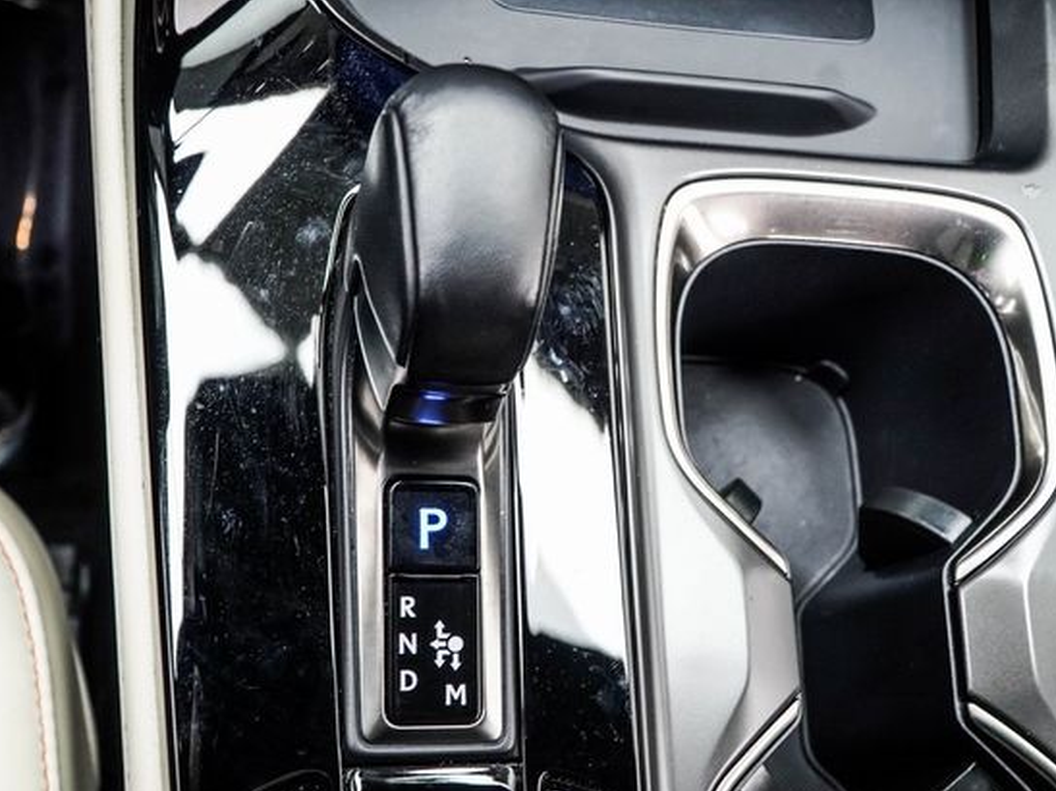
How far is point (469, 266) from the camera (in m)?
0.310
